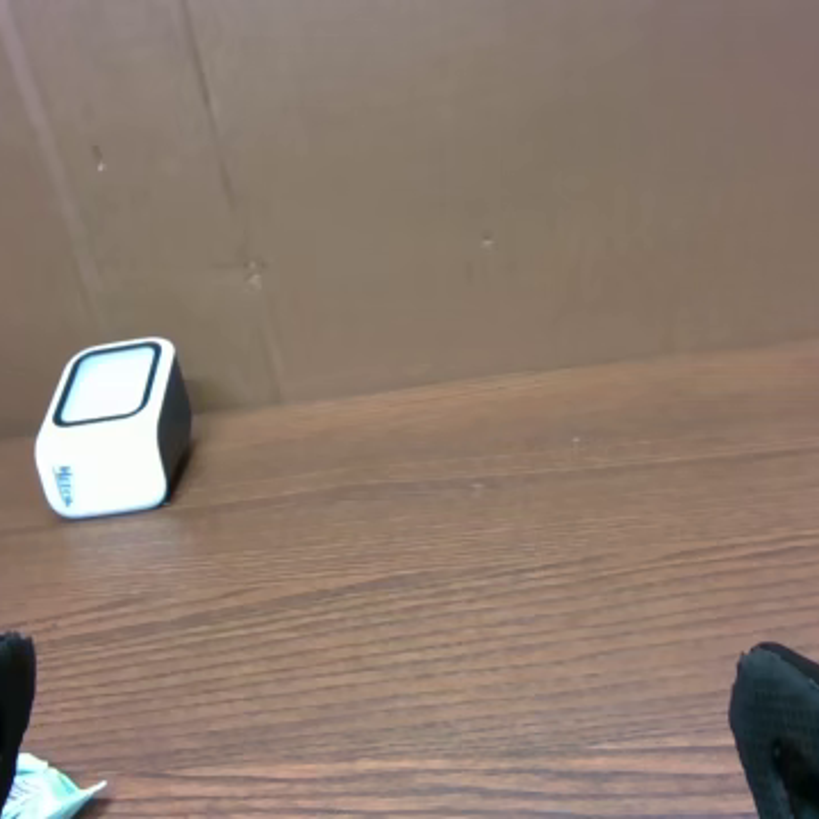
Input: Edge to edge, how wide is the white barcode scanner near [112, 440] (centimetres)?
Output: approximately 10.9 cm
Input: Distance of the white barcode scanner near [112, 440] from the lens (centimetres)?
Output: approximately 50.5 cm
